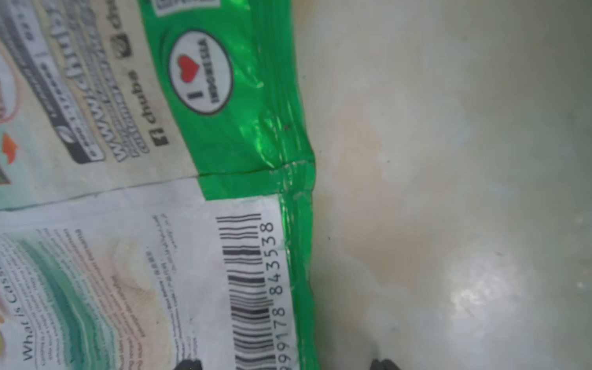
### From the camera's point of view, is the light green bag @ (120, 254) or the surface at (417, 168) farther away?
the light green bag @ (120, 254)

### If I drew a straight line from the surface at (10, 308) to the light green bag @ (120, 254), how long would it be? Give it in mm.
about 93 mm

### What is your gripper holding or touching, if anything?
Nothing that can be clearly seen

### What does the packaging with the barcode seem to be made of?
Thin, shiny plastic film

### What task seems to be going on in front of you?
It isn't clear, but you may be about to handle the green and white packaging lying on the pale surface.

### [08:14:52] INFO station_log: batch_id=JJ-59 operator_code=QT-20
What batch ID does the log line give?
The log line gives the batch ID as JJ-59.

### Tell me if the surface at (278, 283) is beyond 60 mm from the camera.
yes

### Depth to the surface at (589, 22), please. Give it in mm.
about 71 mm

